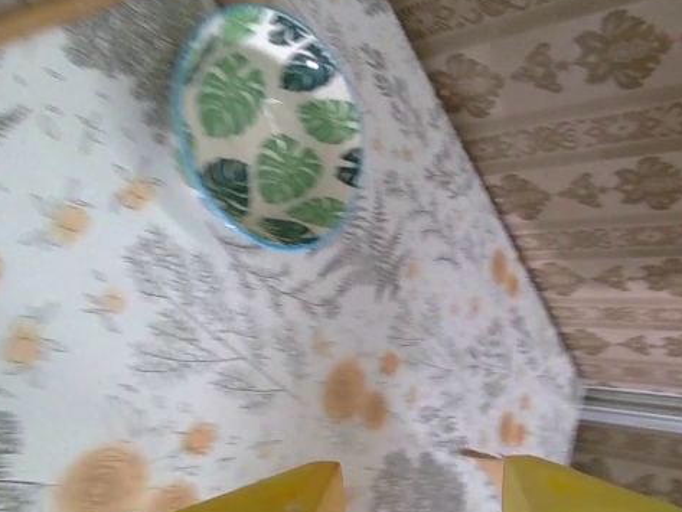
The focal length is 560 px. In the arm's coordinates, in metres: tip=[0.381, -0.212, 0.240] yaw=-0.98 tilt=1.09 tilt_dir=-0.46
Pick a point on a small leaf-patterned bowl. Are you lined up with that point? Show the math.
Small leaf-patterned bowl: pixel (268, 129)
Going straight down, the gripper lands: left of the picture
Gap right in the picture ≈ 0.157 m
Gap up in the picture ≈ 0.126 m
Picture right, in the arm's axes = (cos(yaw), sin(yaw)) = (cos(-0.98), sin(-0.98)) = (0.557, -0.830)
Picture up, in the arm's axes = (-sin(yaw), cos(yaw)) = (0.830, 0.557)
Move = gap right × picture right + gap up × picture up = 0.157 × (0.557, -0.830) + 0.126 × (0.830, 0.557) = (0.192, -0.060) m
Target = tip + move = (0.381, -0.212) + (0.192, -0.060) = (0.573, -0.272) m
Distance to move = √(0.192² + (-0.060)²) = 0.201 m
Lined up (within 0.02 m)? 0.201 ≥ 0.02, so no
